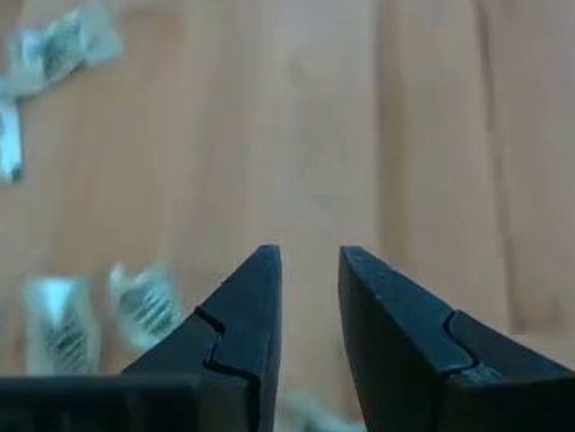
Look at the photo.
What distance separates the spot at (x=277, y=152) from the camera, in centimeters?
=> 21.1cm.
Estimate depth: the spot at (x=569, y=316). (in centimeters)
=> 17.8cm.
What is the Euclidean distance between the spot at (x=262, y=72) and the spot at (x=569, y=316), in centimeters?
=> 15.0cm.
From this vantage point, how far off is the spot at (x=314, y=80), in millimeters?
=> 219mm.
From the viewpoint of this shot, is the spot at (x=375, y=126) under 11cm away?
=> No.
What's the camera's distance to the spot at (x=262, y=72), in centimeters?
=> 22.4cm.
